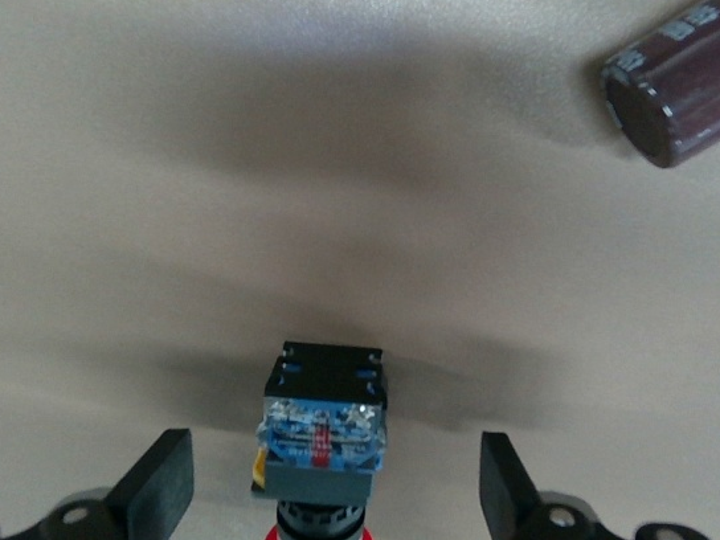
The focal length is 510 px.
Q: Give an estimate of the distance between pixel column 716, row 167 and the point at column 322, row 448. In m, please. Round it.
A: 0.13 m
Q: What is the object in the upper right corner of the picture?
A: It is a dark reddish-brown cylindrical object with pale markings on its side.
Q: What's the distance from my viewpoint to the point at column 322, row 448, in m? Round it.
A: 0.15 m
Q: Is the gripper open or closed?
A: The gripper is open, with its two fingers spread apart.
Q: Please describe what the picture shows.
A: The picture shows a pale surface with a small device that has a black top and a transparent blue section between two dark gripper fingers, and a dark reddish-brown cylinder in the upper right corner.
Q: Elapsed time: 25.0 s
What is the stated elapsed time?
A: 25.0 seconds
